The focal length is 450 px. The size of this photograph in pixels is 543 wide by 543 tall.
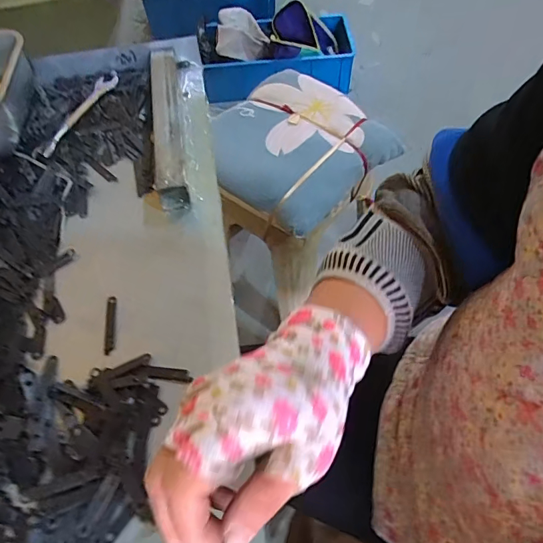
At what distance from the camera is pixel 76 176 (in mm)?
468

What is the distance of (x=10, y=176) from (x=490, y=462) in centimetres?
48.9

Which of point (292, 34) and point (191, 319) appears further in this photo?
point (292, 34)

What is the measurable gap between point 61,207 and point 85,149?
0.085 meters

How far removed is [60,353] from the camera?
14.17 inches

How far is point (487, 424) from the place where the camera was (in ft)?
0.777

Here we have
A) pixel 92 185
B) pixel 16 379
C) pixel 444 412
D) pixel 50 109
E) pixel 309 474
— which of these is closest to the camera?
pixel 309 474

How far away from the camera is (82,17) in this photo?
4.763 ft

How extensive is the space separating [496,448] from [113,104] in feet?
1.678

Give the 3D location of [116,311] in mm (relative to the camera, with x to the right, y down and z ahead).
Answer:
(-132, 34, 380)

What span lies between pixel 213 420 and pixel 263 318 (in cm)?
107.5

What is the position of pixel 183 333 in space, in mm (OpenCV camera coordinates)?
(-72, 50, 364)

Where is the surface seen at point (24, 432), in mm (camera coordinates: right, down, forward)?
(-175, 114, 317)

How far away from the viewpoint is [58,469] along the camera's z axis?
0.304 metres

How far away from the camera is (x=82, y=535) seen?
281 millimetres

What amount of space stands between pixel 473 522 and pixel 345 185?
64.5 centimetres

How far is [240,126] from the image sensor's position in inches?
34.93

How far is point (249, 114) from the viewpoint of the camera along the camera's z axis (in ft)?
3.001

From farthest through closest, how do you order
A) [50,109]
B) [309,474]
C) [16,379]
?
[50,109], [16,379], [309,474]

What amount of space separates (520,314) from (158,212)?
0.332 m

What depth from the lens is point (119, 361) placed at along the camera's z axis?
0.354 m

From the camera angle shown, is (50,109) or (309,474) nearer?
(309,474)
